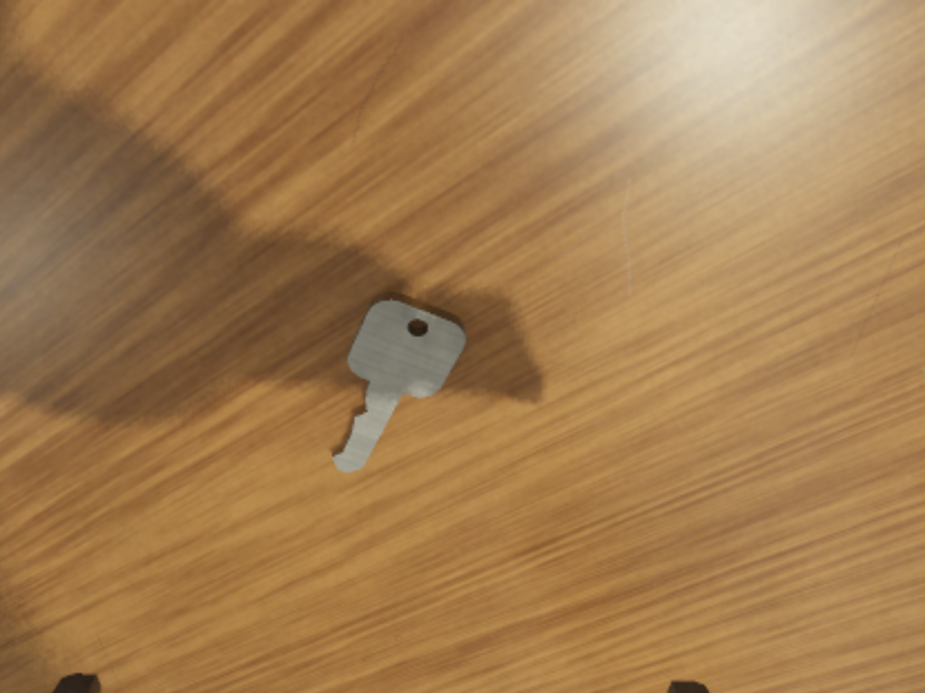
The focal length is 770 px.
The depth of the key near (397,364) is 0.151 metres.
The fingertips would draw even with the point at (549,317) after a forward move of 0.059 metres.
Lining my fingers up with the point at (355,629) takes a sideways move of 0.011 metres to the left.
The point at (549,317) lies to the gripper's right.
